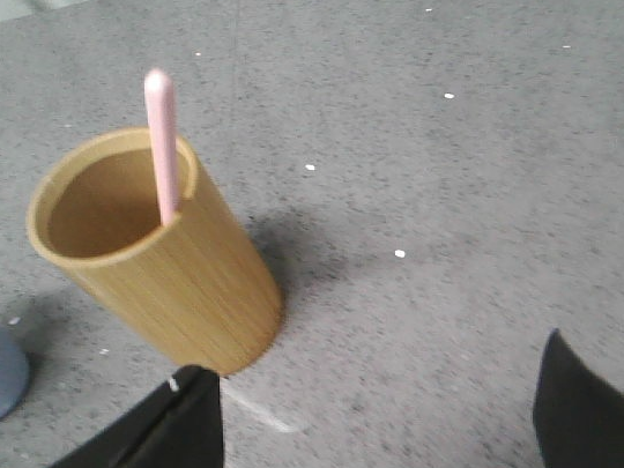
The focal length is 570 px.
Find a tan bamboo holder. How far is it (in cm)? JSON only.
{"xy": [188, 282], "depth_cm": 27.0}
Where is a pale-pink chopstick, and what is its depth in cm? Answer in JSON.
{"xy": [157, 84], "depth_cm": 18.5}
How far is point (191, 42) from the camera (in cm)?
54.6
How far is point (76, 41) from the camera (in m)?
0.587
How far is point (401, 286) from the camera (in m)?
0.356
